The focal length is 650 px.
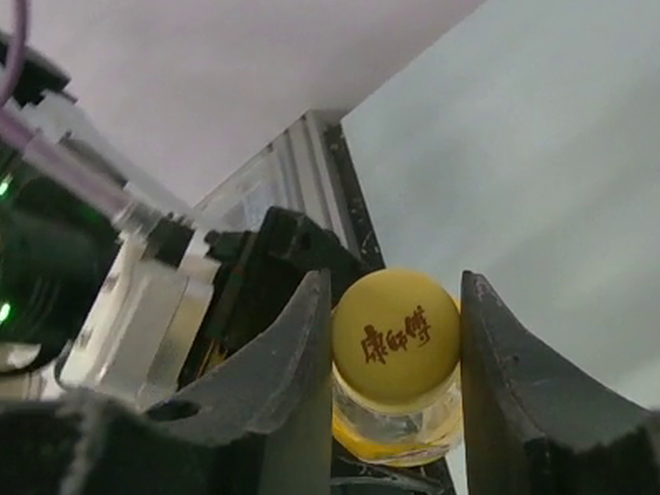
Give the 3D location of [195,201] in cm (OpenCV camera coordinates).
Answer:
(-18.2, -6.3, 91.3)

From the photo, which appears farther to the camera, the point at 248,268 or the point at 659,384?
the point at 659,384

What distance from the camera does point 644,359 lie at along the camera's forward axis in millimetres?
409

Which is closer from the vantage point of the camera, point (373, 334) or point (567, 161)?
point (373, 334)

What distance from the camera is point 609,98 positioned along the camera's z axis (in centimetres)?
51.5

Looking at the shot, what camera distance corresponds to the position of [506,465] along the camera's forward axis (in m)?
0.07

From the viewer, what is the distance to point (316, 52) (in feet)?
2.52

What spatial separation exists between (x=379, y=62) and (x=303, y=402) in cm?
75.1

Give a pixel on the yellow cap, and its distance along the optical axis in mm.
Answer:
(393, 343), 135 mm

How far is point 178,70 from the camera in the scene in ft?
2.51

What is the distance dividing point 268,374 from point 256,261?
0.614ft

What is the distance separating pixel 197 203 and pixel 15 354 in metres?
0.64

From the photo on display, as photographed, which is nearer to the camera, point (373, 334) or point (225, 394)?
point (225, 394)

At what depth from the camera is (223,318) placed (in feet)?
0.88

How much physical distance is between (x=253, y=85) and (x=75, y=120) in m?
0.28

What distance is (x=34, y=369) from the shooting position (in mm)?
298

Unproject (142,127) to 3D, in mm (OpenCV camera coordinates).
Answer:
(-227, -148, 814)

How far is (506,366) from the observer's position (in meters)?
0.09
